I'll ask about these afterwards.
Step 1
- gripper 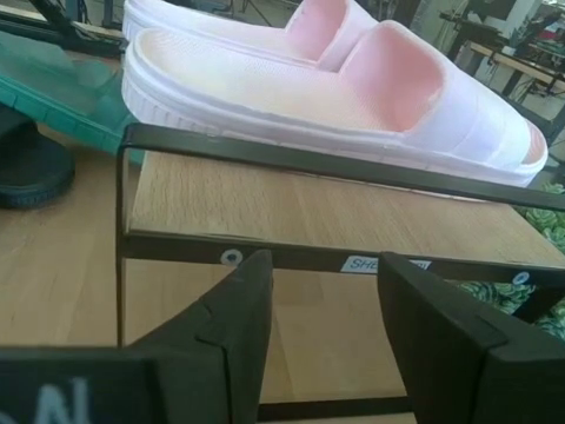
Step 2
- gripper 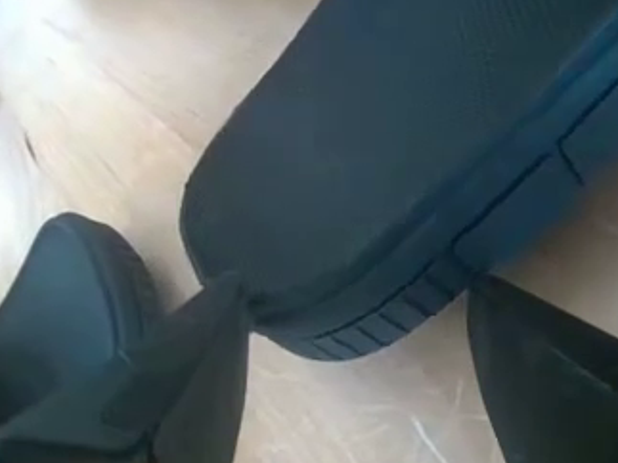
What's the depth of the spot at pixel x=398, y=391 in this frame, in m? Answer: 0.135 meters.
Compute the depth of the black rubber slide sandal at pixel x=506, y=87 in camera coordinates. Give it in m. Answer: 0.102 meters.
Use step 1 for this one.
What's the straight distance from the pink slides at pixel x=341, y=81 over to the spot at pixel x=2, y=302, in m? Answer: 0.259 meters.
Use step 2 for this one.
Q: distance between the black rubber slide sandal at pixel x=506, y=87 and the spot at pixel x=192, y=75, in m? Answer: 0.156 meters.
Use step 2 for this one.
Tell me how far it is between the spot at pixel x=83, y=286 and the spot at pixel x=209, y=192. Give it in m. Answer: 0.061 meters.
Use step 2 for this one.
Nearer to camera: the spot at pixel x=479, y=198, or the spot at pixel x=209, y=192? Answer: The spot at pixel x=479, y=198.
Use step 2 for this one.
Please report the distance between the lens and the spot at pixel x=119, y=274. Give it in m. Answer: 0.177 meters.
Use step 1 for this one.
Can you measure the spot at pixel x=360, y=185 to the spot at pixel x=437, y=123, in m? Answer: 0.045 meters.
